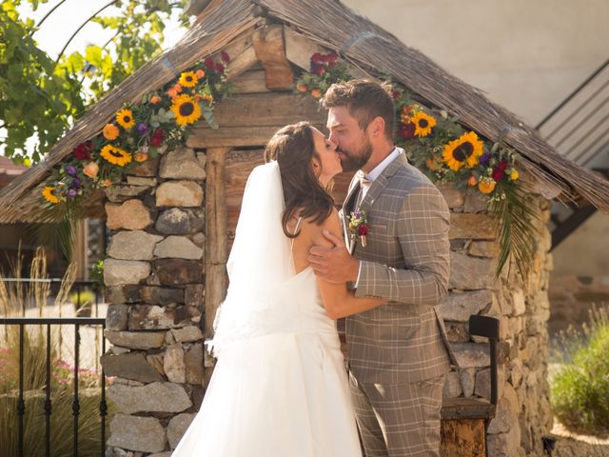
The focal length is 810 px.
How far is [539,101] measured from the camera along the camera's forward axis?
1171cm

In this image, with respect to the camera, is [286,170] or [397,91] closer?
[286,170]

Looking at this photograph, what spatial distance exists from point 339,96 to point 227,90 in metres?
1.83

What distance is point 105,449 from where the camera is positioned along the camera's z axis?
5531 mm

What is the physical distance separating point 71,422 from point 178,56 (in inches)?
109

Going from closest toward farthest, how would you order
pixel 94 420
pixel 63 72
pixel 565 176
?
pixel 565 176
pixel 94 420
pixel 63 72

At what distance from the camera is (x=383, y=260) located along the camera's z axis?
336 centimetres

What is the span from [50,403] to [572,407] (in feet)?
15.6

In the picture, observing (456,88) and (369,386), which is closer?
(369,386)

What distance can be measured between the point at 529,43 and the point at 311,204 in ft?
30.9

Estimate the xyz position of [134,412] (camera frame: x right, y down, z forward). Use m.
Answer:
(-1.10, 1.19, 5.25)

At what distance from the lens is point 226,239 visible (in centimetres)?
534

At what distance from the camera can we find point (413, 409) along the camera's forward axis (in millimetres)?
3199

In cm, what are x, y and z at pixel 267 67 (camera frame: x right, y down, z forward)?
(-23, -103, 517)

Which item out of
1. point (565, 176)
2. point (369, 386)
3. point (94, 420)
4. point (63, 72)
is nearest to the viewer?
point (369, 386)

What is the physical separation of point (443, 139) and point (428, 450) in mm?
2208

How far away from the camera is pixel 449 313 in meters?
5.09

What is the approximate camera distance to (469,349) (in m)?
5.05

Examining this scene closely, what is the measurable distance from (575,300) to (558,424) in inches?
164

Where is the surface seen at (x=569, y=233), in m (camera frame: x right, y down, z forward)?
(3.56, 0.07, 10.89)

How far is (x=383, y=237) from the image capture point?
10.9 feet

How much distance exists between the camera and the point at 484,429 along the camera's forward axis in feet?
14.2

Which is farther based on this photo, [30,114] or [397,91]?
[30,114]
